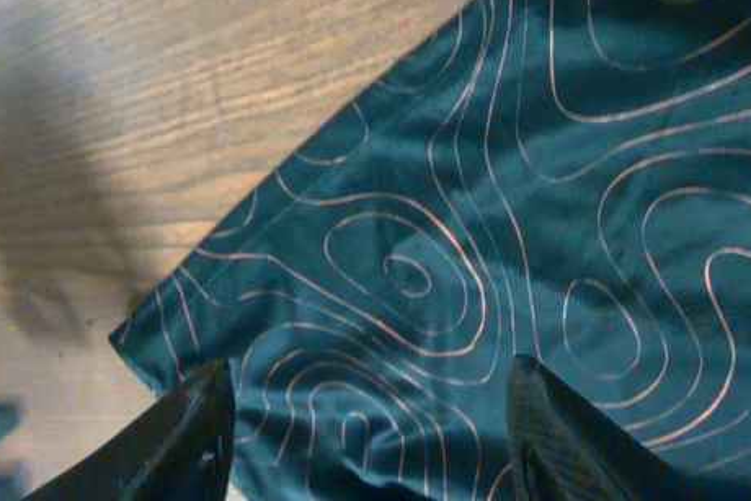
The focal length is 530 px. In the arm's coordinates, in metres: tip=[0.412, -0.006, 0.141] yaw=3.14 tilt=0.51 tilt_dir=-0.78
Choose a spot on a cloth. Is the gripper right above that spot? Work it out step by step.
Cloth: at (591, 198)
Going straight down, the gripper lands at: (495, 258)
Gap right in the picture ≈ 0.039 m
Gap up in the picture ≈ 0.028 m
Picture right, in the arm's axes = (cos(yaw), sin(yaw)) = (cos(3.14), sin(3.14)) = (-1.000, 0.002)
Picture up, in the arm's axes = (-sin(yaw), cos(yaw)) = (-0.002, -1.000)
Move = gap right × picture right + gap up × picture up = 0.039 × (-1.000, 0.002) + 0.028 × (-0.002, -1.000) = (-0.039, -0.028) m
Target = tip + move = (0.412, -0.006) + (-0.039, -0.028) = (0.373, -0.034) m
Length of the move = √((-0.039)² + (-0.028)²) = 0.048 m
Lined up (within 0.02 m)? 0.048 ≥ 0.02, so no
